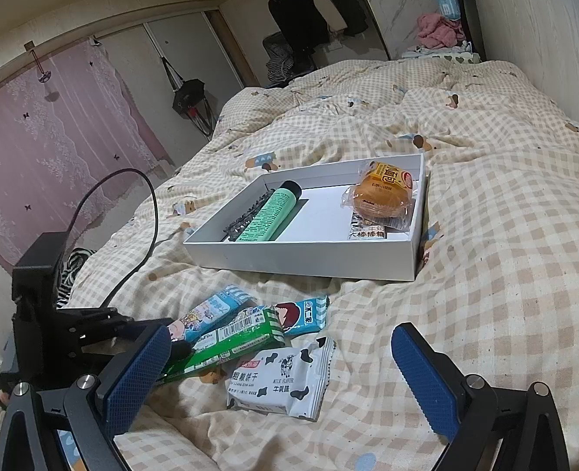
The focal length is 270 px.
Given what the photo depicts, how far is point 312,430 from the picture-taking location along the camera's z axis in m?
0.12

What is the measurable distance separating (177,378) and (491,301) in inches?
9.18

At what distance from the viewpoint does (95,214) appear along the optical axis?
1.33m

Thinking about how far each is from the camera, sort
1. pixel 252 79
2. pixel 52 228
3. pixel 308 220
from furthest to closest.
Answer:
pixel 252 79, pixel 52 228, pixel 308 220

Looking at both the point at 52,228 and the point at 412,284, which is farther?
the point at 52,228

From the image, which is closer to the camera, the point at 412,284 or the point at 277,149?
the point at 412,284

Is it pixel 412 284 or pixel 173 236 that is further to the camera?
pixel 173 236

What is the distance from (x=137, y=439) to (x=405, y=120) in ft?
1.77

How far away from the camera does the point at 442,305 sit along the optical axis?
0.12 metres

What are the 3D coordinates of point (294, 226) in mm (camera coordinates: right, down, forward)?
(6, -11, 333)

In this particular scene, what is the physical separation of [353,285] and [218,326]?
12.7 cm

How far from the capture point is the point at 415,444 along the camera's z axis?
6.9cm

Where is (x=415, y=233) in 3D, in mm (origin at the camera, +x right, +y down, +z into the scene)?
(97, -2, 189)

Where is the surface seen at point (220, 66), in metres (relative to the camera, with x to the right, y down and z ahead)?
(-0.663, -1.691, 2.231)

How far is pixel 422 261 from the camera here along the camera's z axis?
18.1 cm

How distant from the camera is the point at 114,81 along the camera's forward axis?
1.33 metres

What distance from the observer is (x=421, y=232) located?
0.21 meters

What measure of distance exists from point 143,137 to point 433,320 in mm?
1981

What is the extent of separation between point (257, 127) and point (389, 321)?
3.046 feet

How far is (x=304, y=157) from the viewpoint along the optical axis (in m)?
0.45

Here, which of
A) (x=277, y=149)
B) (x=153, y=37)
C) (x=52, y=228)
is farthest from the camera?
(x=153, y=37)

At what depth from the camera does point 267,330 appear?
20.3cm

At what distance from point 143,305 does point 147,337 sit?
0.644 feet
